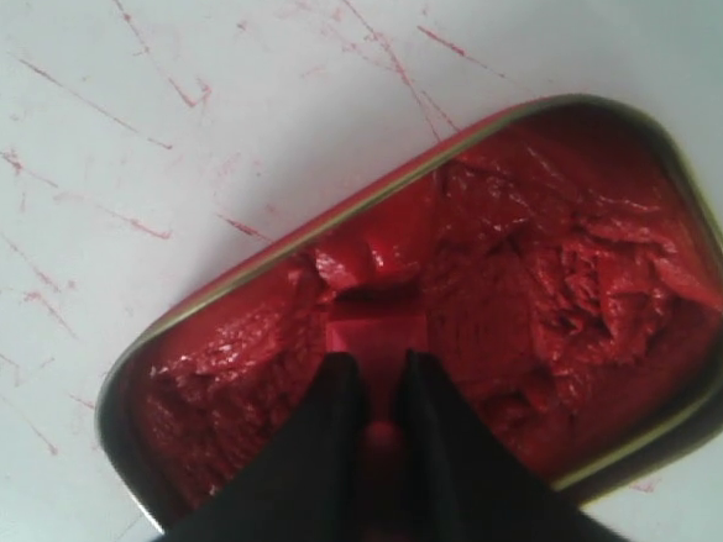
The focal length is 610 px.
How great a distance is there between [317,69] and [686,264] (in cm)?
9.2

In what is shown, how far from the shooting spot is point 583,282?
14.2cm

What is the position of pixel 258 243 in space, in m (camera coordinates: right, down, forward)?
(-0.025, -0.007, 0.147)

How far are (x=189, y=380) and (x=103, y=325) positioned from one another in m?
0.03

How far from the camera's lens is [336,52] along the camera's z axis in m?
0.13

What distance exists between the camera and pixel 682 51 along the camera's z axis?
0.13 metres

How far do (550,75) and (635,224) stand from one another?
0.125ft

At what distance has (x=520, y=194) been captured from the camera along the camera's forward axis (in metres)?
0.13

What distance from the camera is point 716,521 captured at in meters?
0.17

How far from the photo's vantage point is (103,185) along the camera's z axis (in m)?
0.14

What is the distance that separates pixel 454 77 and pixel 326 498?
9.8 cm

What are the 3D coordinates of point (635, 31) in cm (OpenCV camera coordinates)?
(6.1, -5.3, 13.2)

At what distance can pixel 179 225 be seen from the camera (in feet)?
0.48

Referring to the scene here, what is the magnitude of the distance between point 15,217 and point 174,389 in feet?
0.18

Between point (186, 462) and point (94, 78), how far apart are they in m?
0.09

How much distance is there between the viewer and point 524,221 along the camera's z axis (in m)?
0.14

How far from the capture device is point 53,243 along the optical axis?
0.481ft

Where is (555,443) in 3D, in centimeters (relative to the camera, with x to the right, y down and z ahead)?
(4.6, 4.1, 14.7)
